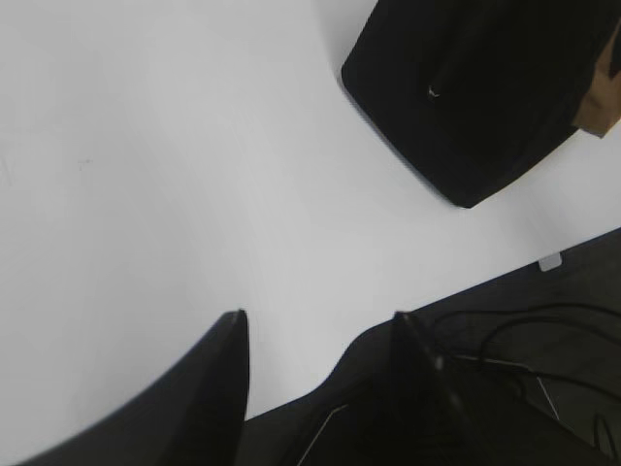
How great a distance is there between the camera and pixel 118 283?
340mm

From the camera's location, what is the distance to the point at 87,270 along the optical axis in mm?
341

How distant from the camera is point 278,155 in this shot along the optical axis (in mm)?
380

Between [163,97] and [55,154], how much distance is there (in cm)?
9.2

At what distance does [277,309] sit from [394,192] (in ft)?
0.430

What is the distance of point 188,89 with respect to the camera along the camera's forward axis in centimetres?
38.9

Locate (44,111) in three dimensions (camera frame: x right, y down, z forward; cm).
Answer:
(-20.8, -8.4, 37.2)

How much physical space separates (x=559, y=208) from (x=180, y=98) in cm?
32.1

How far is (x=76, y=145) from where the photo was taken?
36.6 centimetres

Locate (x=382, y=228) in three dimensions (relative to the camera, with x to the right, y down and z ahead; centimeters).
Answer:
(5.4, 0.7, 37.2)

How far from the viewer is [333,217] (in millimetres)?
369

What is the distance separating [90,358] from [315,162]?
0.704ft

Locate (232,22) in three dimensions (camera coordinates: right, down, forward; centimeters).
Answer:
(-6.9, -16.8, 41.0)

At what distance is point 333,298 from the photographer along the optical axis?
35.2 centimetres

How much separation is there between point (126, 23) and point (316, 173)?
0.204 meters

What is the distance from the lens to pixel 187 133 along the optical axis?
0.378 metres

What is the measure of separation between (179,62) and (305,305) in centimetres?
22.4

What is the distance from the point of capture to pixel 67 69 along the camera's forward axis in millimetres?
384
